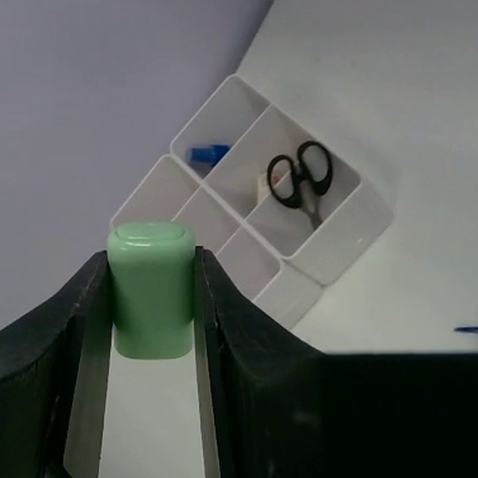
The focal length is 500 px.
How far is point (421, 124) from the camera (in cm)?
45.6
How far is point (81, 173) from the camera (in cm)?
61.9
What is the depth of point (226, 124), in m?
0.49
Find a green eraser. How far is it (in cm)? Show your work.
Location: (151, 255)
Opposite edges: (151, 222), (151, 358)
Size in pixels = 358 − 222 = 136 px
Real size ≈ 3.6 cm
Distance = focal length × real size / size in pixels = 500 × 3.6 / 136 = 13.2 cm
